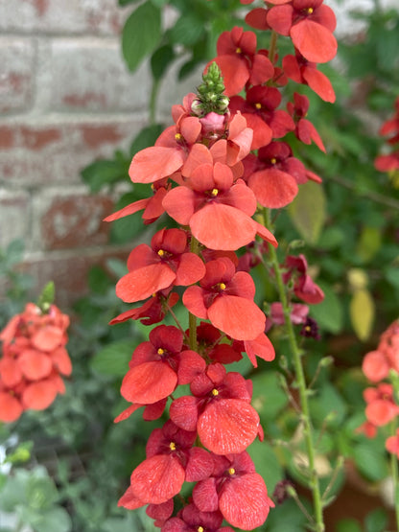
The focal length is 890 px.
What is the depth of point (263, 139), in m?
0.285
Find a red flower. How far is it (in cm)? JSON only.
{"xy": [216, 208], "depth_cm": 23.6}
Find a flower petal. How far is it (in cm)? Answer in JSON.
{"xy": [227, 426], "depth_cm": 23.6}
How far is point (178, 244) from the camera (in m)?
0.248
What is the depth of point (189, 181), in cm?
24.7
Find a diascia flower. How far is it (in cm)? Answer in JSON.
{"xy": [166, 467], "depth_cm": 24.3}
